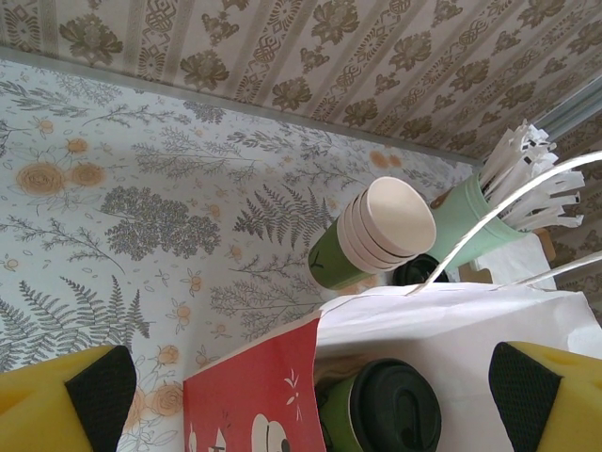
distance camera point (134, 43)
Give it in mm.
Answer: 469 millimetres.
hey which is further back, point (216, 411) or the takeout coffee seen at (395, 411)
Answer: The takeout coffee seen at (395, 411).
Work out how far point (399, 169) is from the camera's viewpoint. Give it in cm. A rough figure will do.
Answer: 68 centimetres.
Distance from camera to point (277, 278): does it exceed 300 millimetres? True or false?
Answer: True.
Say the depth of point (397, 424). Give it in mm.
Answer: 288 millimetres.
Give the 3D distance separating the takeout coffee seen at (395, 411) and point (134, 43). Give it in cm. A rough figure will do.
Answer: 51 centimetres.
